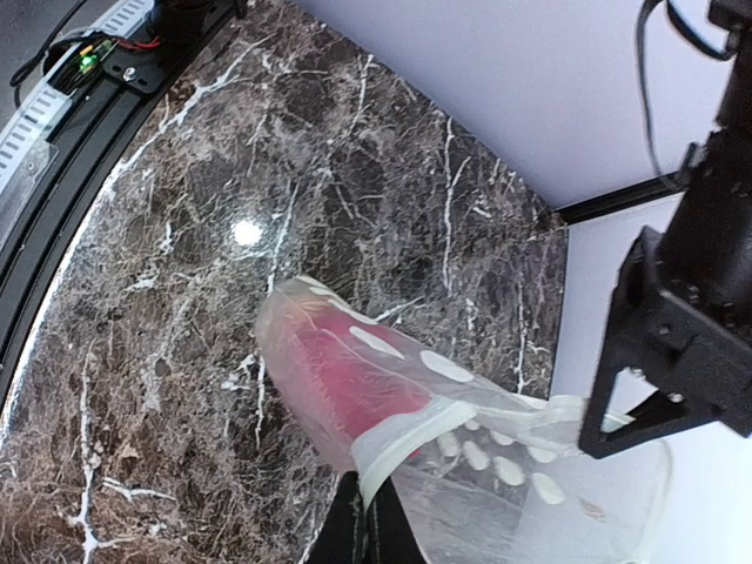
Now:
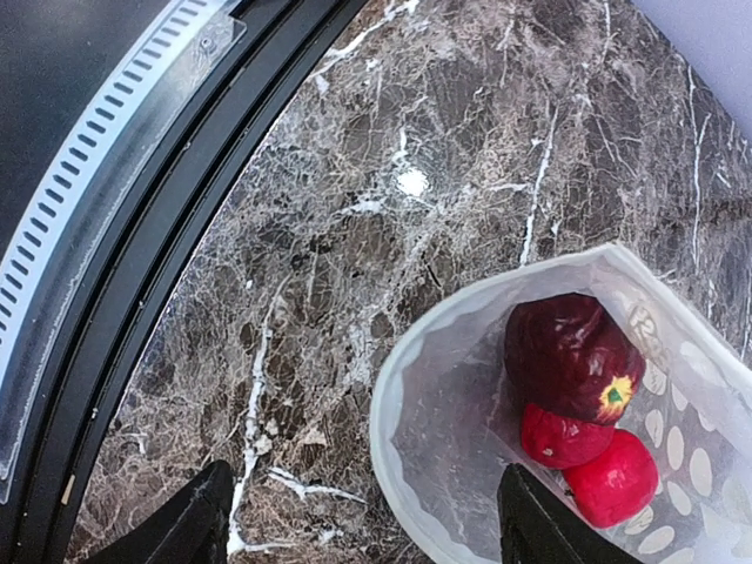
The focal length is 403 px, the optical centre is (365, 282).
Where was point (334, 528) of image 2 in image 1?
[158, 522]
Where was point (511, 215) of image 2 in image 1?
[254, 276]
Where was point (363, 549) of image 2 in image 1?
[185, 538]
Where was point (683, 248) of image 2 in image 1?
[431, 277]
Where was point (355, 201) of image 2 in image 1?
[135, 281]
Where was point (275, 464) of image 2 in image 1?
[106, 475]
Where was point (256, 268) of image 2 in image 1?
[74, 334]
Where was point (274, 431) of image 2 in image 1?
[100, 450]
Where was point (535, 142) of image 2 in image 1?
[275, 216]
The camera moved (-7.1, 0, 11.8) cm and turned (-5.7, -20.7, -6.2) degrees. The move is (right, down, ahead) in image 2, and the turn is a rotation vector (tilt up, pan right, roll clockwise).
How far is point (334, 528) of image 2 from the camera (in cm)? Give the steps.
In image 1: (158, 522)
Lens distortion: too large to triangulate
Depth ≈ 24.9 cm
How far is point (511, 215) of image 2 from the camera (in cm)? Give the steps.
In image 1: (254, 276)
Lens distortion: too large to triangulate
Depth ≈ 28.3 cm
